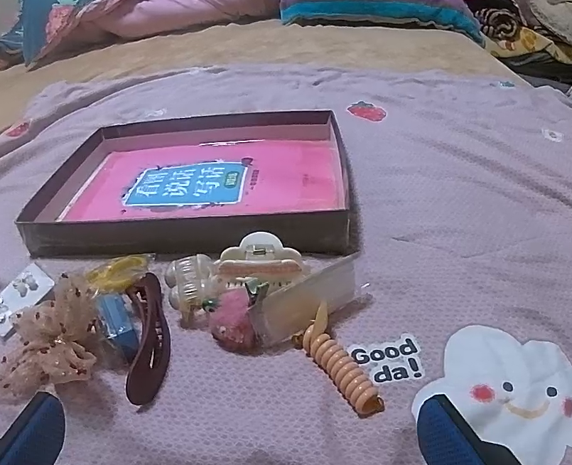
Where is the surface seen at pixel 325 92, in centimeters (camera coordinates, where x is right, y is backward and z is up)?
(6.5, -66.5, 22.1)

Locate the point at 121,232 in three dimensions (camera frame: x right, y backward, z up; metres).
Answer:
(-0.137, -0.347, 0.001)

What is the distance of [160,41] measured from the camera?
47.89 inches

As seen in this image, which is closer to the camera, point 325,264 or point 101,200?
point 325,264

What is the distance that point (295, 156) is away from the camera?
0.49 metres

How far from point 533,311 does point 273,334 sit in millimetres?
196

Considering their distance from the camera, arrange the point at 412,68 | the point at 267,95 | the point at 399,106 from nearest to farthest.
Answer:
the point at 399,106 → the point at 267,95 → the point at 412,68

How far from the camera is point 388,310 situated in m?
0.30

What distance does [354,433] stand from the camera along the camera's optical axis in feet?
0.74

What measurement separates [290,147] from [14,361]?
1.240 feet

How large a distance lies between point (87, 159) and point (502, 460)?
1.722 ft

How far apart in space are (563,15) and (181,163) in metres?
1.67

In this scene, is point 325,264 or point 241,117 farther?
point 241,117

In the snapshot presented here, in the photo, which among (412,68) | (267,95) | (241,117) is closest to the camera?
(241,117)

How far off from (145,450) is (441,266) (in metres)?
0.25

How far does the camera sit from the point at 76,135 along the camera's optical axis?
0.58 m

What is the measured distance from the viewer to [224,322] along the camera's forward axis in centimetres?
26.9

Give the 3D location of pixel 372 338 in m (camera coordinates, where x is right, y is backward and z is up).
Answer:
(0.058, -0.280, -0.069)

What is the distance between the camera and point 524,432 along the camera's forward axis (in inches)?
8.36

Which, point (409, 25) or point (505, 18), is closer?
point (409, 25)

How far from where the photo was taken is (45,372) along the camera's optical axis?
0.807 feet

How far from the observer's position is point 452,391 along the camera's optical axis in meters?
0.24

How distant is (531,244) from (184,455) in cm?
32.9
